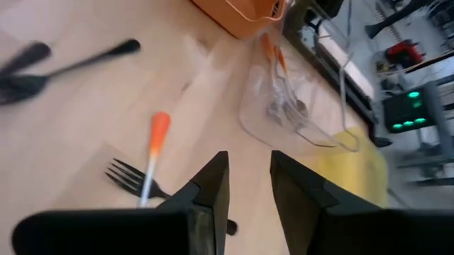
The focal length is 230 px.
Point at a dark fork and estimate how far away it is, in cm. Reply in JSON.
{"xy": [125, 174], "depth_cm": 23.9}
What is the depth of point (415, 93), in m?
2.94
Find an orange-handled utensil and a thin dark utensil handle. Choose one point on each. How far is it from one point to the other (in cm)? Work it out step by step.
Orange-handled utensil: at (161, 117), depth ≈ 28.1 cm
Thin dark utensil handle: at (128, 47), depth ≈ 28.5 cm
Difference in the image plane ≈ 9.8 cm
Depth difference = 28.5 − 28.1 = 0.4 cm
Straight-line distance = √(difference in the image plane² + depth difference²) = √(9.8² + 0.4²) = 9.8 cm
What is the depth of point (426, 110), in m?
2.72
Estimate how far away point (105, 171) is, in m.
0.23
